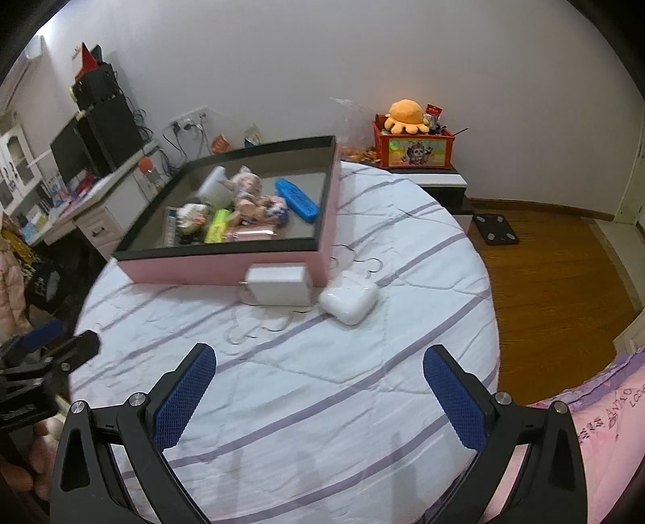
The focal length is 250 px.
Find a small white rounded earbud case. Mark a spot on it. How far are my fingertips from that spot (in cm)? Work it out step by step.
Where the fingertips would meet: at (319, 345), depth ≈ 12.9 cm
Small white rounded earbud case: at (350, 295), depth ≈ 20.0 cm
Forward = object depth - fingertip depth = 20.0 - 12.9 = 7.1 cm
Right of the fingertips ≈ 2.5 cm
Down from the fingertips ≈ -2.1 cm
Total distance = √(forward² + right² + down²) = √(7.1² + 2.5² + (-2.1)²) = 7.8 cm
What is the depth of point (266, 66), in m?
0.786
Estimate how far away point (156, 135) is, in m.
1.001
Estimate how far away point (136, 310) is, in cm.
25.2
